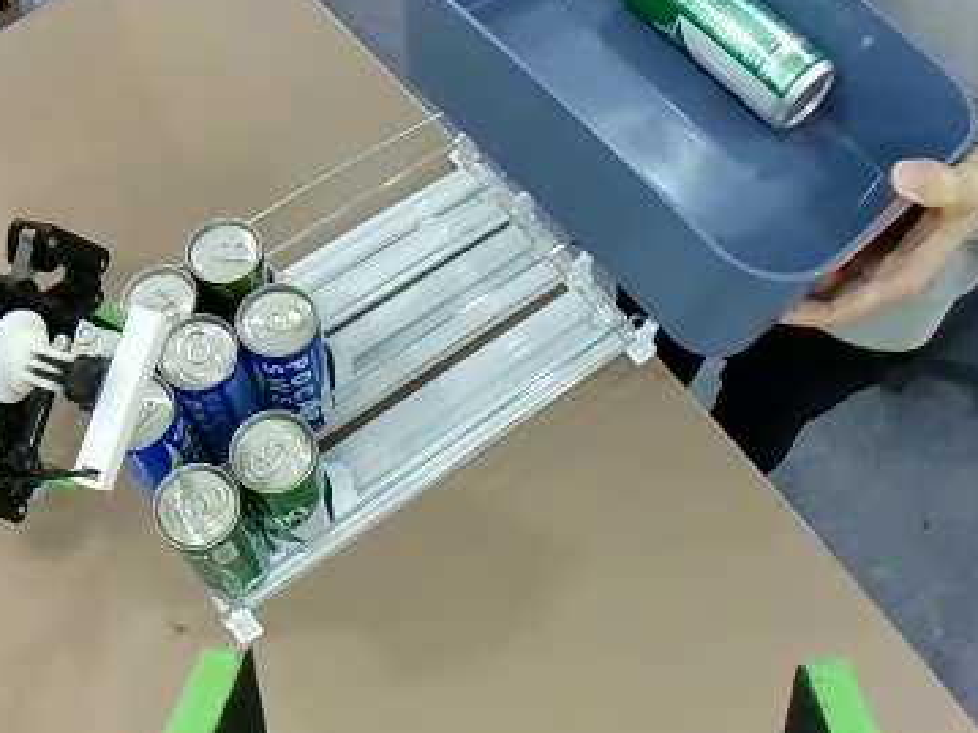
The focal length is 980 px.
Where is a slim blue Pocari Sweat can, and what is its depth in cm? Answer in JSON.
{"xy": [162, 448], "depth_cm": 56.7}
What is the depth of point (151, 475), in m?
0.59
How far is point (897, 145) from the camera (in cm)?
55.7
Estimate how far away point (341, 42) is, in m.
0.87
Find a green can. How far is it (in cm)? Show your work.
Pixel: (276, 456)
Opposite edges: (241, 487), (320, 467)
Span in the image = √((320 − 241)² + (487 − 467)²) = 81 px
True span ≈ 4.7 cm
Distance = focal length × true span / span in the image = 980 × 4.7 / 81 = 56.9 cm
